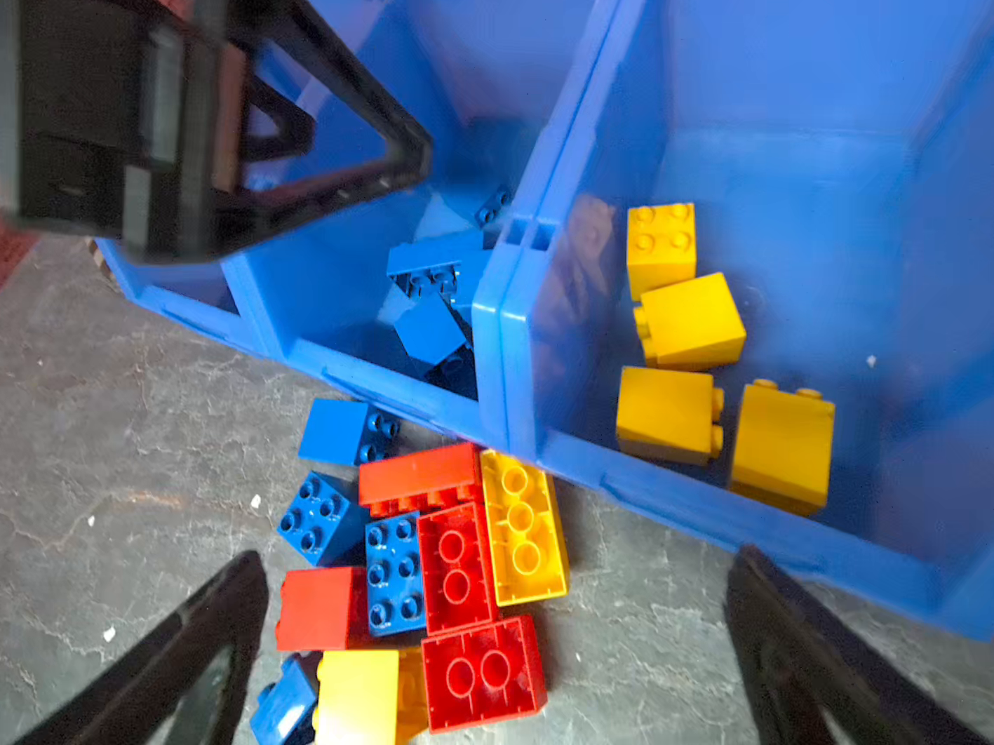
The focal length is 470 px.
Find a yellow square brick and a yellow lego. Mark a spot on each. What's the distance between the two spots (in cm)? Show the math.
Yellow square brick: at (668, 427), depth ≈ 20.3 cm
Yellow lego: at (785, 433), depth ≈ 18.8 cm
Difference in the image plane ≈ 4.1 cm
Depth difference = 20.3 − 18.8 = 1.5 cm
Straight-line distance = √(difference in the image plane² + depth difference²) = √(4.1² + 1.5²) = 4.4 cm
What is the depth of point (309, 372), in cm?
25.3
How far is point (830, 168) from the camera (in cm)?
25.9
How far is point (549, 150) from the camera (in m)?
0.187
